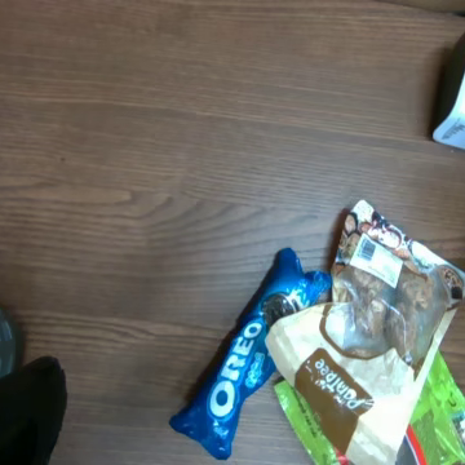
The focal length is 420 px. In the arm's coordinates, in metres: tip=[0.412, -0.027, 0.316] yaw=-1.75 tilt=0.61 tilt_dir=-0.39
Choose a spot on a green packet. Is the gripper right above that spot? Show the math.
Green packet: at (443, 441)
Where the gripper would land: (229, 314)
Offset right in the picture ≈ 0.207 m
Offset up in the picture ≈ -0.118 m
Picture right, in the arm's axes = (cos(yaw), sin(yaw)) = (cos(-1.75), sin(-1.75)) = (-0.178, -0.984)
Picture up, in the arm's axes = (-sin(yaw), cos(yaw)) = (0.984, -0.178)
Move = offset right * picture right + offset up * picture up = 0.207 * (-0.178, -0.984) + (-0.118) * (0.984, -0.178) = (-0.153, -0.183) m
Target = tip + move = (0.412, -0.027) + (-0.153, -0.183) = (0.259, -0.210) m
Distance to move = sqrt((-0.153)^2 + (-0.183)^2) = 0.239 m
Lined up (within 0.02 m)? 0.239 >= 0.02, so no
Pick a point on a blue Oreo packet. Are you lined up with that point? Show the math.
Blue Oreo packet: at (206, 420)
Where the gripper would land: (229, 314)
Offset right in the picture ≈ -0.018 m
Offset up in the picture ≈ -0.089 m
Picture right, in the arm's axes = (cos(yaw), sin(yaw)) = (cos(-1.75), sin(-1.75)) = (-0.178, -0.984)
Picture up, in the arm's axes = (-sin(yaw), cos(yaw)) = (0.984, -0.178)
Move = offset right * picture right + offset up * picture up = -0.018 * (-0.178, -0.984) + (-0.089) * (0.984, -0.178) = (-0.084, 0.034) m
Target = tip + move = (0.412, -0.027) + (-0.084, 0.034) = (0.328, 0.007) m
Distance to move = sqrt((-0.084)^2 + 0.034^2) = 0.091 m
Lined up (within 0.02 m)? 0.091 >= 0.02, so no
